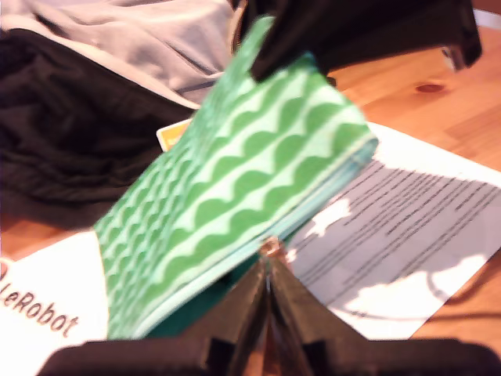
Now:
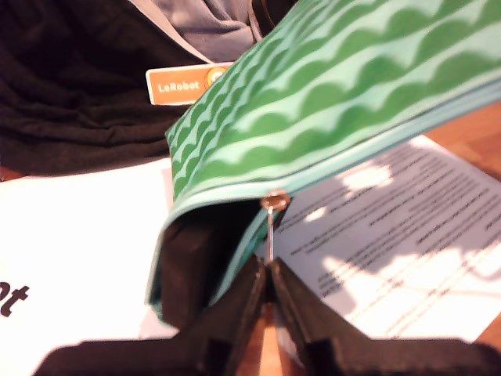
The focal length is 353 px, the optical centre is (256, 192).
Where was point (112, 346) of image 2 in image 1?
on the gripper
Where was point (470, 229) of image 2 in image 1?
[439, 212]
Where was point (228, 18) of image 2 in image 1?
[216, 71]
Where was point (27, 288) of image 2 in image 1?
[77, 318]
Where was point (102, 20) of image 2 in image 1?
[115, 101]
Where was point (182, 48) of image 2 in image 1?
[181, 106]
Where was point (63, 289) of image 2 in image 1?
[103, 314]
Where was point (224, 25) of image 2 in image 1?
[210, 78]
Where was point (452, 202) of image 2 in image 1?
[423, 190]
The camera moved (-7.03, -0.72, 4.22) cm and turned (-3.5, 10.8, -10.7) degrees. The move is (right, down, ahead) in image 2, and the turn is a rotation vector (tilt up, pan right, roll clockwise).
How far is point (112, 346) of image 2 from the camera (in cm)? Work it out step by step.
Match in image 1: it moves with the camera, so can't triangulate
Estimated depth ≈ 5.7 cm
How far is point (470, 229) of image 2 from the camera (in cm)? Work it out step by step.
Match in image 1: (439, 212)
Lens distortion: small
Without the rotation = (439, 212) rotated by (3.5, -10.8, 10.7) degrees = (357, 215)
Parallax in x = 357 − 470 = -113 px
Pixels from centre = 357 − 256 = 101 px
Depth = (focal length × move right − pixels from centre × move ahead) / parallax = (353 × (-7.03) − 101 × 4.22) / (-113) = (-2481.59 − 426.22) / (-113) = -2907.81 / (-113) = 25.7 cm
